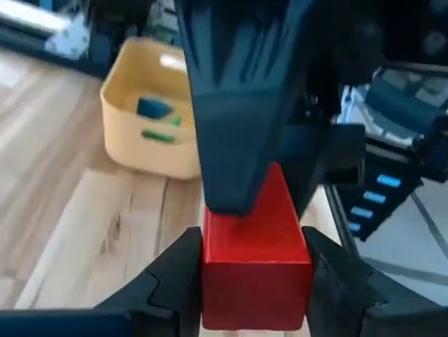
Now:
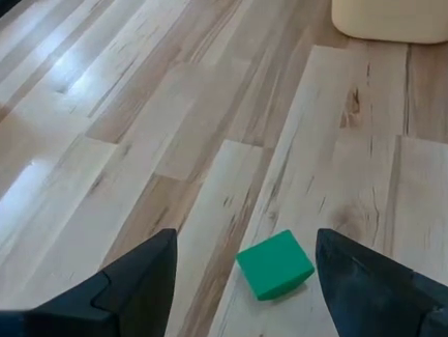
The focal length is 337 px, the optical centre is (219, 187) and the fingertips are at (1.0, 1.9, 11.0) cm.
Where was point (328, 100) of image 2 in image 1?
[92, 226]
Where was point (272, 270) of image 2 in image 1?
out of view
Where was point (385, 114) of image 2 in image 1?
[140, 240]
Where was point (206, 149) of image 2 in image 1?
out of view
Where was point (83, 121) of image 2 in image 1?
out of view
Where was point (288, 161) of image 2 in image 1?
[41, 292]
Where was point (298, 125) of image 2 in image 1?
[58, 253]
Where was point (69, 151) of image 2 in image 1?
out of view
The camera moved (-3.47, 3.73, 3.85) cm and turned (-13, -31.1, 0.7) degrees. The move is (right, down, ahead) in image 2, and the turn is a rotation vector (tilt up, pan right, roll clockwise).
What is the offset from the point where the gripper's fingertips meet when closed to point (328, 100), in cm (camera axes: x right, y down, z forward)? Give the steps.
Same point in image 1: (92, 226)
Lens distortion: small
Corrected for the turn = (92, 226) rotated by (13, 31.1, -0.7) degrees = (282, 148)
Parallax in y = 148 − 100 = 48 px
Pixels from centre = 148 − 187 = -39 px
Depth = (focal length × move down − pixels from centre × move ahead) ÷ parallax = (337 × 3.73 − (-39) × 3.85) ÷ 48 = (1257.01 − (-150.15)) ÷ 48 = 1407.16 ÷ 48 = 29.3 cm
Right of the camera = (x − centre x) × depth ÷ focal length = (328 − 219) × 29.3 ÷ 337 = 9.5 cm
Down from the camera = (y − centre y) × depth ÷ focal length = (100 − 187) × 29.3 ÷ 337 = -7.6 cm
Offset = (right, down, depth) − fingertips = (9.5, -7.6, 29.3) − (1.0, 1.9, 11.0) = (8.5, -9.5, 18.3) cm
Between the fingers? no
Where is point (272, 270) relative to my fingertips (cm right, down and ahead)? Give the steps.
Same point in image 1: out of view, so can't triangulate
Depth ≈ 19.8 cm
Right of the camera = (x − centre x) × depth ÷ focal length = (272 − 219) × 19.8 ÷ 337 = 3.1 cm
Down from the camera = (y − centre y) × depth ÷ focal length = (270 − 187) × 19.8 ÷ 337 = 4.9 cm
Offset = (right, down, depth) − fingertips = (3.1, 4.9, 19.8) − (1.0, 1.9, 11.0) = (2.1, 3.0, 8.8) cm
Between the fingers? no
